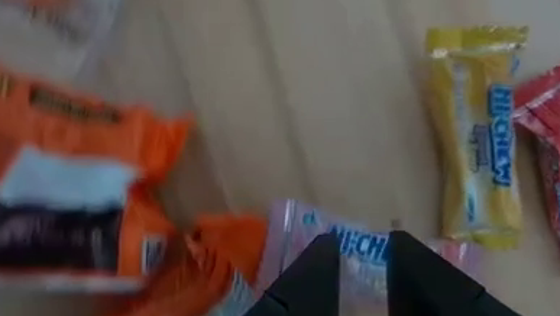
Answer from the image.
Operator: How far off is the surface at (93, 257) from whoever took this picture in centimetres?
Robot: 10.0
Operator: Quick one: depth of the surface at (475, 265) in centimetres?
Robot: 13.4
Operator: As seen in the photo, which lies farther from the camera: the surface at (7, 197) or the surface at (352, 25)?
Robot: surface at (352, 25)
